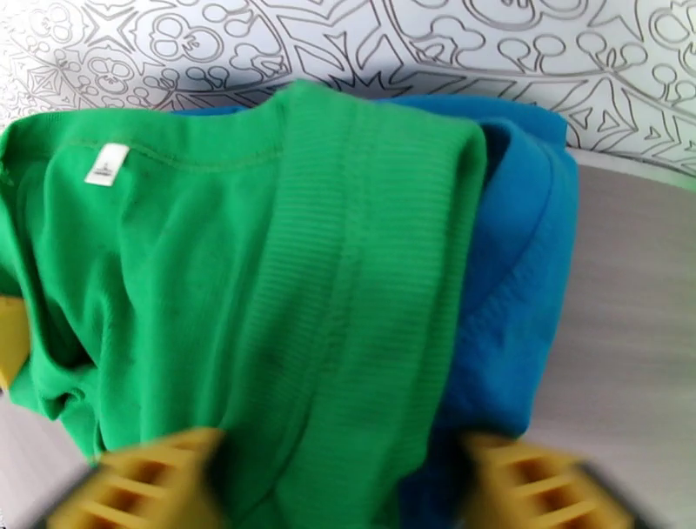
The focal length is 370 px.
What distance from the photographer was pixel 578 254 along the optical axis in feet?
0.422

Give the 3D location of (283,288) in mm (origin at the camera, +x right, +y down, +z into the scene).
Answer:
(-13, 4, 78)

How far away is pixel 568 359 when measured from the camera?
0.119 m

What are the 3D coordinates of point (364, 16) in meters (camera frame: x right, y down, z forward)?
(0.008, -0.102, 0.121)

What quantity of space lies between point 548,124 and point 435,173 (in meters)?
0.074

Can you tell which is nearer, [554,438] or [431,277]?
[431,277]

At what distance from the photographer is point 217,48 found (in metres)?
0.151

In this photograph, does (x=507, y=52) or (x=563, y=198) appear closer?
(x=563, y=198)

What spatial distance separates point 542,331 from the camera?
0.078 m

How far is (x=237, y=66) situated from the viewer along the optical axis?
16.5 centimetres

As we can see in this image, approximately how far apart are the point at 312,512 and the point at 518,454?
0.050m

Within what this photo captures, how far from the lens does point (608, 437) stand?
103 millimetres

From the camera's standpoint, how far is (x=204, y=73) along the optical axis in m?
0.172

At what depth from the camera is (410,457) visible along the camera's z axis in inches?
2.82

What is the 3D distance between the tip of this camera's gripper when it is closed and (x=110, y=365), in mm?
87

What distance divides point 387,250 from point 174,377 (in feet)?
0.219

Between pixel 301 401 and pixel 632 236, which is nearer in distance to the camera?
pixel 301 401

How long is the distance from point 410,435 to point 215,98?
208 mm

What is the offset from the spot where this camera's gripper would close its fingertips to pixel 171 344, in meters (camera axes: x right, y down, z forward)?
(-0.050, -0.028, 0.000)

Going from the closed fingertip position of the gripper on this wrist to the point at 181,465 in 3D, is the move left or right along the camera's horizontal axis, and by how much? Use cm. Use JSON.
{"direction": "left", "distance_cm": 3.9}

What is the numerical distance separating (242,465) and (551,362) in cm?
11.5

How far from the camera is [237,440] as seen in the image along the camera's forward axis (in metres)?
0.079

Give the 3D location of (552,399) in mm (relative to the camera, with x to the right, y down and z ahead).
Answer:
(80, 51, 117)

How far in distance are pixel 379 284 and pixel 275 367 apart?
29 mm

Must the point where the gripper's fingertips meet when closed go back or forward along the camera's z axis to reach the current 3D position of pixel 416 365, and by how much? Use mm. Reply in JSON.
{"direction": "back", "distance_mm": 19}
